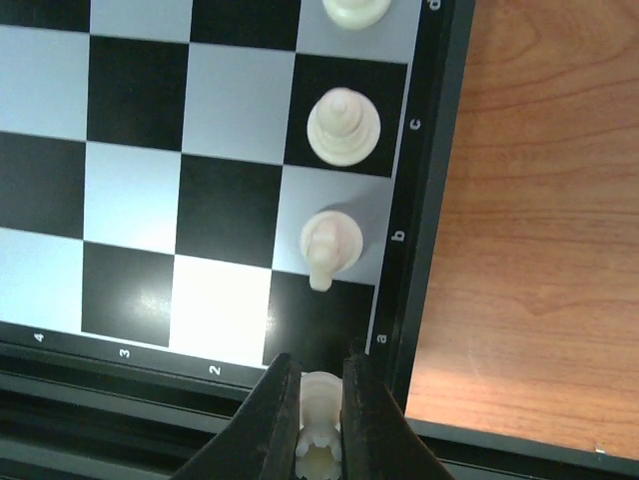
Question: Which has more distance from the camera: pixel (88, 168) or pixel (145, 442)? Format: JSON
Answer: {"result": "pixel (145, 442)"}

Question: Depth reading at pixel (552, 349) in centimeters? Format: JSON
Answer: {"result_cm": 13.0}

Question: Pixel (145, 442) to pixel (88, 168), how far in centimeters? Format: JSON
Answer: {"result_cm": 10.8}

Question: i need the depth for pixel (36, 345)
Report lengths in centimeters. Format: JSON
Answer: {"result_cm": 13.4}

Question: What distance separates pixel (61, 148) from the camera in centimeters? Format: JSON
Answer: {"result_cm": 12.2}

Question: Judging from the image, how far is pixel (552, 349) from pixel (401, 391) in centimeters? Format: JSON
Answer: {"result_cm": 5.4}

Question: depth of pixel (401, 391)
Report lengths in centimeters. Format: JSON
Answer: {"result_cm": 12.2}

